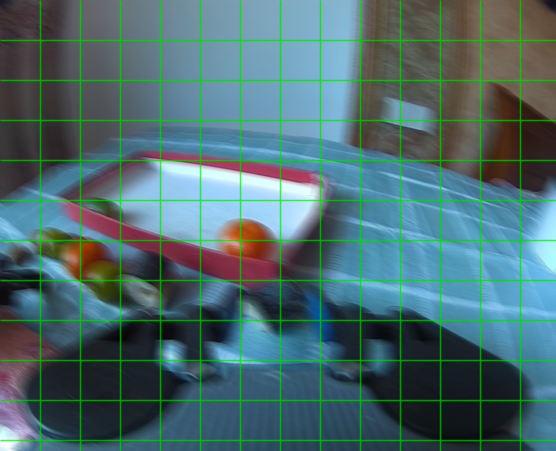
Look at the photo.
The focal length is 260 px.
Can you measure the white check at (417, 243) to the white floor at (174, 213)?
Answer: 29.7 cm
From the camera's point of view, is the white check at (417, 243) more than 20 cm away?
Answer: yes
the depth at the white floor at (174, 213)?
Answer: 30.4 cm
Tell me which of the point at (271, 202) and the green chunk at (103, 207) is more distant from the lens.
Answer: the point at (271, 202)
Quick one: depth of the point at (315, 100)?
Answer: 81.3 cm
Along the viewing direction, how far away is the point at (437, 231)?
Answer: 30.4 cm
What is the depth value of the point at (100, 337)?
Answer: 6.2 cm
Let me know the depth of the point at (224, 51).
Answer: 73.5 cm
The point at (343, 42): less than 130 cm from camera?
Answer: yes
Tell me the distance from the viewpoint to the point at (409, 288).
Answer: 21.6 cm
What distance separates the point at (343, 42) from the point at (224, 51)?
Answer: 40.9 cm
